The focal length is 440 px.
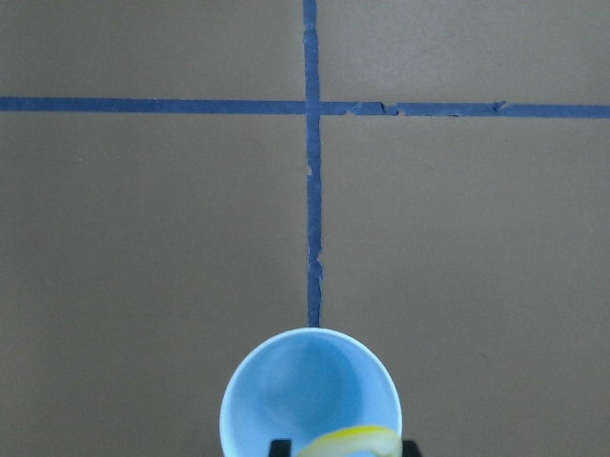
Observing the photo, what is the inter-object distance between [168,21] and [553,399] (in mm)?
352

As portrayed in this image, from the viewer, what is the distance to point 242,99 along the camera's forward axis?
29.5cm

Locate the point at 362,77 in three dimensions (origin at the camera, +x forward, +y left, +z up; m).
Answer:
(0.303, -0.039, 0.103)

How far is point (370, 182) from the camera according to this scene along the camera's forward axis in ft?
0.954

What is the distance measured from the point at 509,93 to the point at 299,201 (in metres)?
0.166

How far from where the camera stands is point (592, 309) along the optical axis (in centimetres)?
28.5

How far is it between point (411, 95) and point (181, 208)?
0.172 m

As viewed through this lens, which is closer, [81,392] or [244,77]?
[81,392]

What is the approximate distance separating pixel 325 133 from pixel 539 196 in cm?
15.0

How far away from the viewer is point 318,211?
0.937 ft

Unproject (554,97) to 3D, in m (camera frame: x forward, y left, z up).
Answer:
(0.309, -0.174, 0.091)

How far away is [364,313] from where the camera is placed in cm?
27.6

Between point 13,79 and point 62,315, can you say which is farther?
point 13,79

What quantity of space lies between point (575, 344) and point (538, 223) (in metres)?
0.080

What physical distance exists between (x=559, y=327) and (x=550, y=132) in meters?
0.132

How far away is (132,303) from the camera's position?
0.270 meters

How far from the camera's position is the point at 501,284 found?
285 mm

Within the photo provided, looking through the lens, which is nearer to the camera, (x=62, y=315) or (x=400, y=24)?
(x=62, y=315)

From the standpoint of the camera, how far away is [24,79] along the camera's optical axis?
0.288 metres

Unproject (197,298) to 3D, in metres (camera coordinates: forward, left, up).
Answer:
(0.272, 0.067, -0.044)

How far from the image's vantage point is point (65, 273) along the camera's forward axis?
0.887 feet
